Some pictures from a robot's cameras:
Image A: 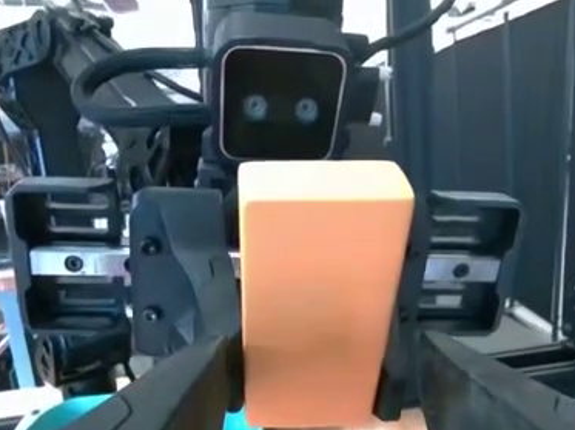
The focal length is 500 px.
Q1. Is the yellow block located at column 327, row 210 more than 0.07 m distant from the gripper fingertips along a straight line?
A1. No.

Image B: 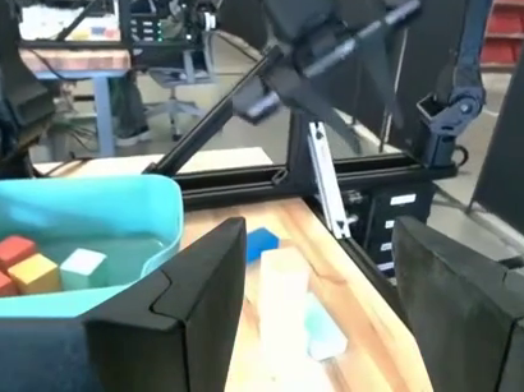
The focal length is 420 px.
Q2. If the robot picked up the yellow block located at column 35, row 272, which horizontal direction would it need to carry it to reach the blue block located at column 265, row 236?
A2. Right.

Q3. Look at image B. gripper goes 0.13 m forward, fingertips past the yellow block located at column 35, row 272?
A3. No.

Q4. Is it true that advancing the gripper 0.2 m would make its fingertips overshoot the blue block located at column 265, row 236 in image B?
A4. No.

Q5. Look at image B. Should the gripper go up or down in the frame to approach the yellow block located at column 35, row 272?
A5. Down.

